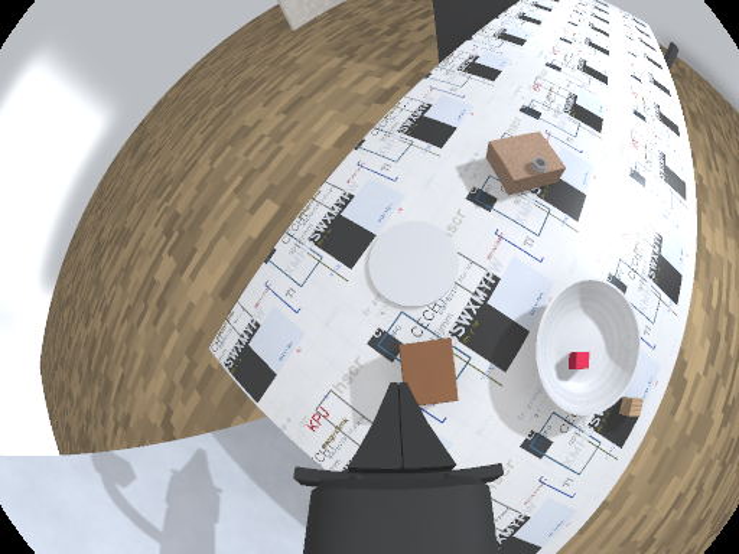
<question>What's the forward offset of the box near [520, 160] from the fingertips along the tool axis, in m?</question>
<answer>0.213 meters</answer>
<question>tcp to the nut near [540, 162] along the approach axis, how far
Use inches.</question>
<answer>8.1 inches</answer>
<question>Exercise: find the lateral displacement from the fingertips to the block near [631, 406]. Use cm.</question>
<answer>26.3 centimeters right</answer>
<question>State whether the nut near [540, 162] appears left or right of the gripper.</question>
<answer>right</answer>
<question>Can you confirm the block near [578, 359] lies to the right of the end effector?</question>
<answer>yes</answer>
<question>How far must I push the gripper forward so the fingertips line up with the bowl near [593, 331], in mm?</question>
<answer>75 millimeters</answer>
